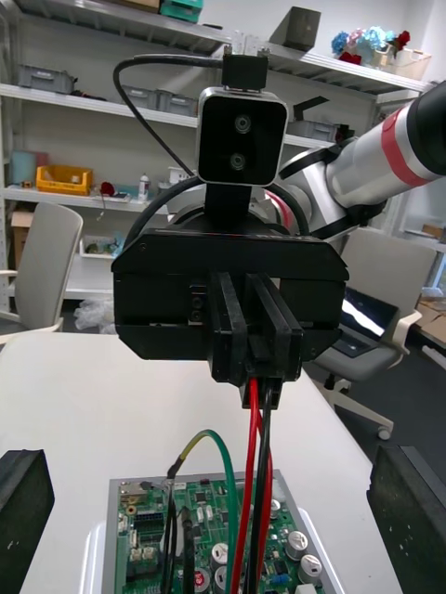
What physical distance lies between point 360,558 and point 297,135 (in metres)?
2.668

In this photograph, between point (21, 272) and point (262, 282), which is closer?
point (262, 282)

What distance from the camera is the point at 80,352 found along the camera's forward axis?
0.881 m

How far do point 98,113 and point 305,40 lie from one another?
1.490m

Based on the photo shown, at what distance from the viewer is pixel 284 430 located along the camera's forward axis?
28.41 inches

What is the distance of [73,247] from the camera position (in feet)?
3.447

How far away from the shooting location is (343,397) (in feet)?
6.320

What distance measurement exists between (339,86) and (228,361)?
347.9 cm

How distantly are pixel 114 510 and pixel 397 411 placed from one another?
212.8cm

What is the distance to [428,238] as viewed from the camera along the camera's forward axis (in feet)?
10.280

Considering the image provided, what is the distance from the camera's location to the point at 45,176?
2.525 metres

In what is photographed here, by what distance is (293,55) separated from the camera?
2.382m

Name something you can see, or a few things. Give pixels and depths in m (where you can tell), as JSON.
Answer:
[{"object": "board", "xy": [214, 543], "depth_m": 0.332}, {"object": "wires", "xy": [254, 446]}]

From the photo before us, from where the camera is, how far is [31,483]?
9.2 centimetres

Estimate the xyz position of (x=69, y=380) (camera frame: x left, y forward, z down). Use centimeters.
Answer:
(31.9, 76.8, 18.1)

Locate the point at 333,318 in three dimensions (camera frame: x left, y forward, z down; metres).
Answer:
(-0.059, 0.192, 0.012)

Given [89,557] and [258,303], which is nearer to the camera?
[258,303]

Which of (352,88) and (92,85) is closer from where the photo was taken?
(92,85)
